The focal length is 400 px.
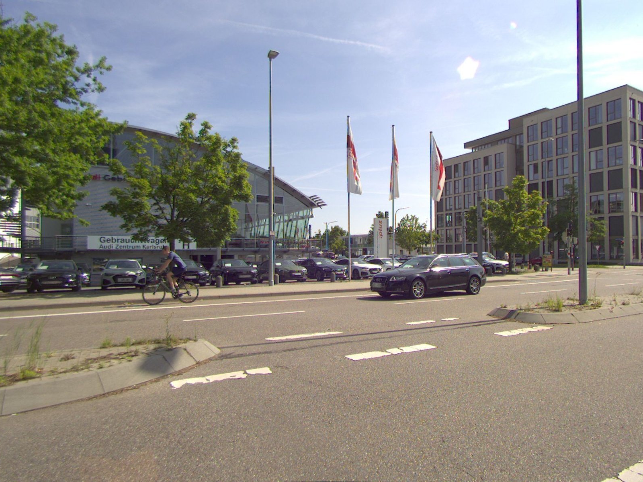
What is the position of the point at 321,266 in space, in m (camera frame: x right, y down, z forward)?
(0.00, 1.40, 23.13)

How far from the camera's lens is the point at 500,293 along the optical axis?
13.5 meters

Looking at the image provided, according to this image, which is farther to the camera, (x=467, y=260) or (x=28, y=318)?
(x=467, y=260)

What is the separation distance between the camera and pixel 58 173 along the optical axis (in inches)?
568

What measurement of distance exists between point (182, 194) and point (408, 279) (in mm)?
8996

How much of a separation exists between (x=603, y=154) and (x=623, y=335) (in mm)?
70085

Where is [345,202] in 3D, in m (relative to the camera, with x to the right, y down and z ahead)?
(1.33, -2.02, 21.43)

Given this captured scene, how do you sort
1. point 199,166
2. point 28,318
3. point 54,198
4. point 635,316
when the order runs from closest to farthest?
1. point 635,316
2. point 28,318
3. point 54,198
4. point 199,166

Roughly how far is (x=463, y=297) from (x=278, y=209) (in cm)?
3743

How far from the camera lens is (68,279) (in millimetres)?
17028

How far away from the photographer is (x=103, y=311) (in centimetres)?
1026

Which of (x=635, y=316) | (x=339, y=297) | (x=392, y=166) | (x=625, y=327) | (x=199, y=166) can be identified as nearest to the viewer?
(x=625, y=327)

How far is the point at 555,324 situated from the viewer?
286 inches

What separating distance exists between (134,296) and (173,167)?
605cm

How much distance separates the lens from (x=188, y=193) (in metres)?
15.2

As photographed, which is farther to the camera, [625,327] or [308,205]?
[308,205]

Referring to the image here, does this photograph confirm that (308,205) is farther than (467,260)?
Yes

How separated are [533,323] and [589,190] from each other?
69.7 meters

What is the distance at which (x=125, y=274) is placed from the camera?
17867mm

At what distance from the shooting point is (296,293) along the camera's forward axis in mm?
15203

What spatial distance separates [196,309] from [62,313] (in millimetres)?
3149

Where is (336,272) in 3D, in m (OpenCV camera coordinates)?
(0.87, 1.81, 23.39)

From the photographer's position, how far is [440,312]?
29.1 feet
